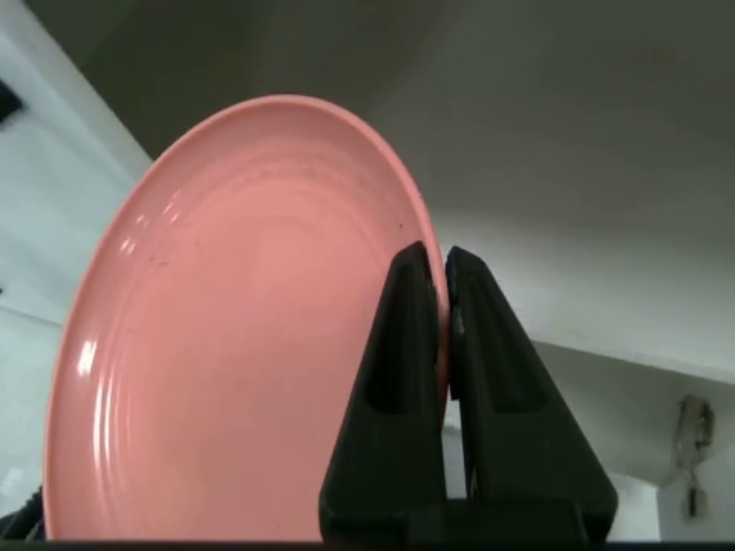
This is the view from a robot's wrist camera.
Range to point (117, 438) in m? Answer in JSON.
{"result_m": 0.184}

Depth check: is point (238, 228) in front of point (513, 280) from the camera's point of view? Answer in JSON.
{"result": true}

How far away from the viewer does point (573, 49) sit in m? Answer in JSON.
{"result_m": 0.405}

how far away is point (401, 83) from the camera in this shot
I need it in m. Answer in JSON.
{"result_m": 0.440}

In this picture, how far from the camera is point (320, 375) in m? Answer in JSON.
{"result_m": 0.146}

How far does the camera sit from point (604, 187) in m? Answer in JSON.
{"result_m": 0.335}

